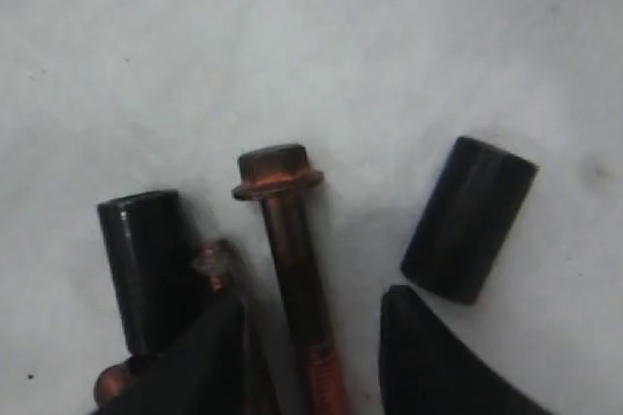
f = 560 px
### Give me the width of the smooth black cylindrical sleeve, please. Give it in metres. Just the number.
0.018

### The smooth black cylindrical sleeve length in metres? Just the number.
0.034

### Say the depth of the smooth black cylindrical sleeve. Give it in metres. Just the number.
0.119

